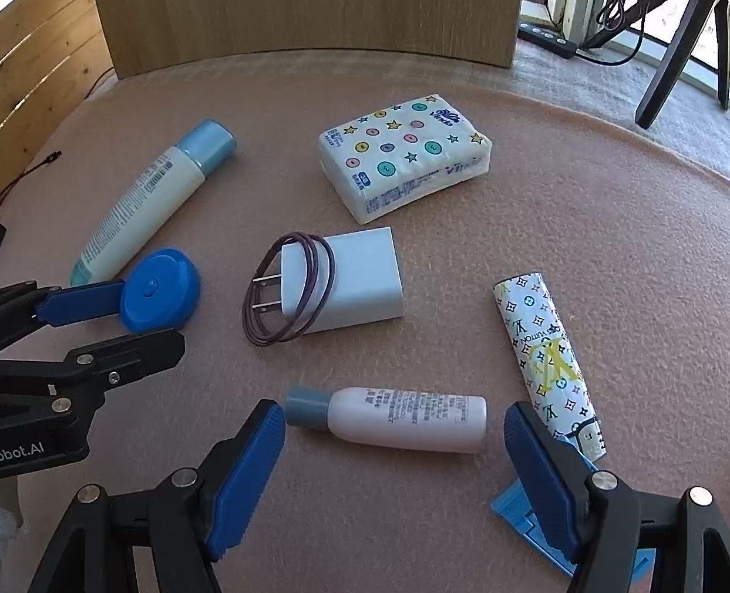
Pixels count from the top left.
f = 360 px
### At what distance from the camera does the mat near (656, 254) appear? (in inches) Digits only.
5.6

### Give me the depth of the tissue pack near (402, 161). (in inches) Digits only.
6.1

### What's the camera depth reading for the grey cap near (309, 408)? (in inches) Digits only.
4.9

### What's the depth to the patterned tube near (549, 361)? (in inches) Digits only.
4.8

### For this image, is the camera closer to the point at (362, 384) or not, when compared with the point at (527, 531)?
No

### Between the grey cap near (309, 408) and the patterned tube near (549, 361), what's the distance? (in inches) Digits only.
3.6

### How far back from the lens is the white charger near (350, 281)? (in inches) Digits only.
5.3

